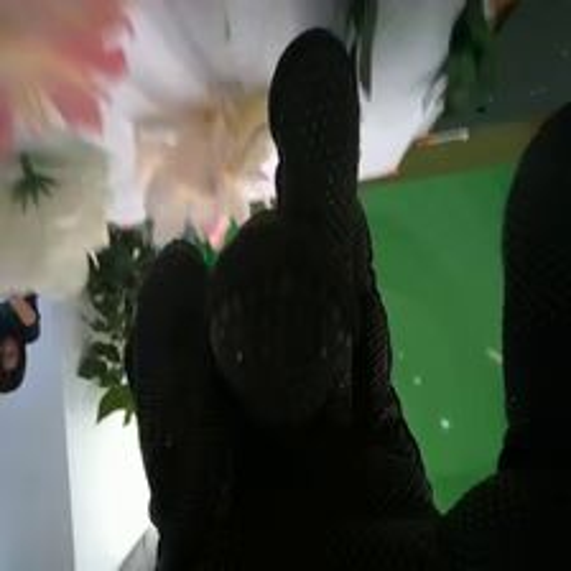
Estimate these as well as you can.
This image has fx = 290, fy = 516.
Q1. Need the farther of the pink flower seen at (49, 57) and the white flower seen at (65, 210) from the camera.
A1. white flower

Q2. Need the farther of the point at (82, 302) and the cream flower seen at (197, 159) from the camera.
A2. point at (82, 302)

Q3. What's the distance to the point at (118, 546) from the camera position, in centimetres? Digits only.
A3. 303.9

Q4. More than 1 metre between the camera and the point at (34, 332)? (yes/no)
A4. Yes

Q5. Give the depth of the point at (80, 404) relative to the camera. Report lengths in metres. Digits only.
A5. 2.682

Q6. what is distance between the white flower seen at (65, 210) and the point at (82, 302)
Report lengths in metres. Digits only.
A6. 3.206

